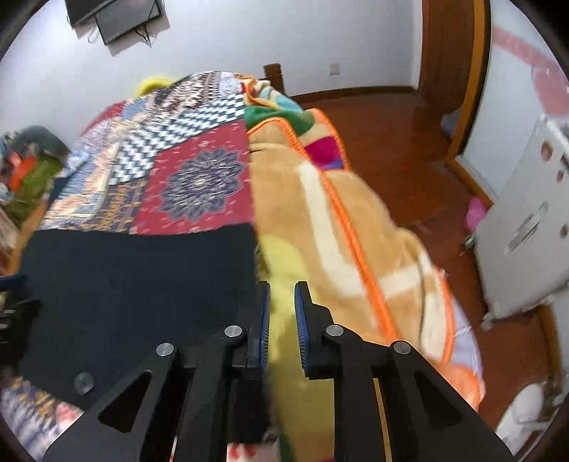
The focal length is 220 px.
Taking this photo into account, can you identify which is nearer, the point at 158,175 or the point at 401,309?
the point at 401,309

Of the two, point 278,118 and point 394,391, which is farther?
point 278,118

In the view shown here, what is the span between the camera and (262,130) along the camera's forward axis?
11.87 inches

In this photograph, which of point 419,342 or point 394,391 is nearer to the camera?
point 394,391

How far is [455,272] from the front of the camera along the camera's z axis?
0.678 m

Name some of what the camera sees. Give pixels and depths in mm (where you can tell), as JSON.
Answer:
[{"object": "white cabinet", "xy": [526, 227]}, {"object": "pants", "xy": [135, 277]}, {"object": "wooden door", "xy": [451, 53]}, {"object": "orange-trimmed tan blanket", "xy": [356, 220], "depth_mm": 219}]

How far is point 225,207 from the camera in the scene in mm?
254

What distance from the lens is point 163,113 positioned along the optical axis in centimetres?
43.2

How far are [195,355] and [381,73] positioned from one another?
2146 mm

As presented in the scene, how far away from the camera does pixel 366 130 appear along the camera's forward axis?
47.21 inches

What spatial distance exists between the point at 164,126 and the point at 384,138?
4.058ft

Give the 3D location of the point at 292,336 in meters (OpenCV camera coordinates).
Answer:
(0.011, 0.076, 0.155)

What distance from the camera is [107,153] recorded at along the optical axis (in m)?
0.338

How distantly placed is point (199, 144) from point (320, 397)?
365 mm

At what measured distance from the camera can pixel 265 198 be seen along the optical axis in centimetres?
24.7

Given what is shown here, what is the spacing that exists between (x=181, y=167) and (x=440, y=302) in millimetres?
391

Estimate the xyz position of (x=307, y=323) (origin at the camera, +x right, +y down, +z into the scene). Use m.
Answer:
(0.012, 0.036, 0.086)

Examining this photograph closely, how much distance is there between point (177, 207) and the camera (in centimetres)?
26.4
